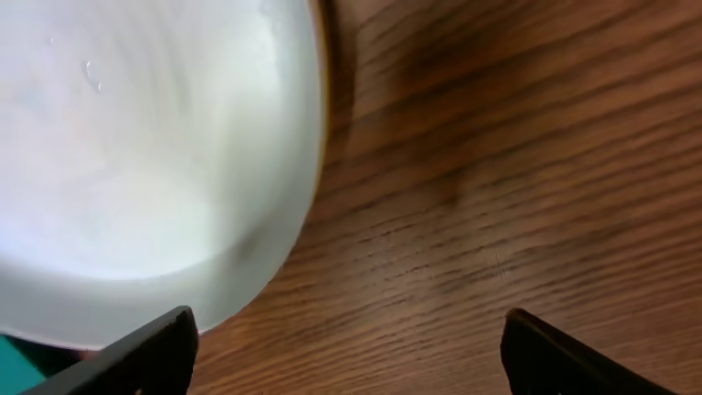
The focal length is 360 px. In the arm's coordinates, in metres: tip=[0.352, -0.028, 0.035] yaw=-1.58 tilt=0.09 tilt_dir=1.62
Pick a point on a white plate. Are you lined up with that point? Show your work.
White plate: pixel (161, 91)
Going straight down, the gripper lands at: (358, 246)
Offset right in the picture ≈ -0.059 m
Offset up in the picture ≈ 0.055 m
Picture right, in the arm's axes = (cos(yaw), sin(yaw)) = (cos(-1.58), sin(-1.58)) = (-0.009, -1.000)
Picture up, in the arm's axes = (-sin(yaw), cos(yaw)) = (1.000, -0.009)
Move = offset right * picture right + offset up * picture up = -0.059 * (-0.009, -1.000) + 0.055 * (1.000, -0.009) = (0.056, 0.059) m
Goal = tip + move = (0.352, -0.028) + (0.056, 0.059) = (0.408, 0.031) m
Distance to move = sqrt(0.056^2 + 0.059^2) = 0.081 m
Lined up (within 0.02 m)? 0.081 >= 0.02, so no
